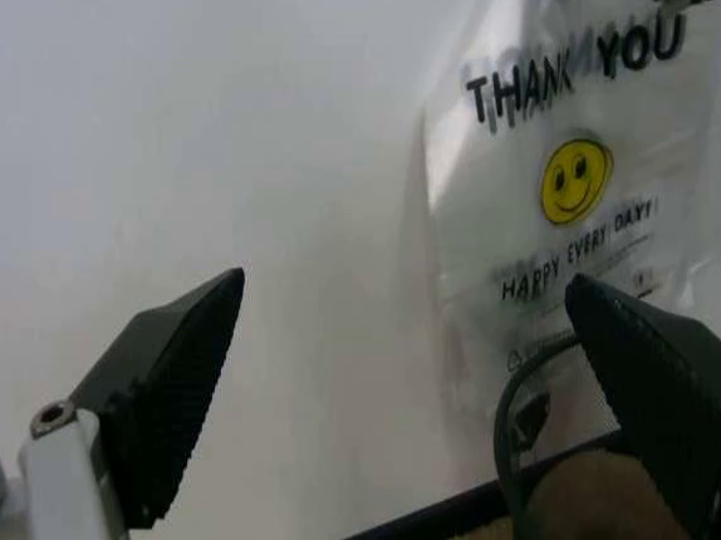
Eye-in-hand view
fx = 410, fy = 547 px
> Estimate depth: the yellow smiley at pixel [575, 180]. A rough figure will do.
Looks like 42 cm.
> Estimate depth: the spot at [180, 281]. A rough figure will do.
Looks like 41 cm.
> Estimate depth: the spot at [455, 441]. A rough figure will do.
Looks like 51 cm.
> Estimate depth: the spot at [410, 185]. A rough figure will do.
Looks like 42 cm.
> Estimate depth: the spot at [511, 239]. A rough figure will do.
Looks like 39 cm.
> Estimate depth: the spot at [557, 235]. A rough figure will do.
Looks like 41 cm.
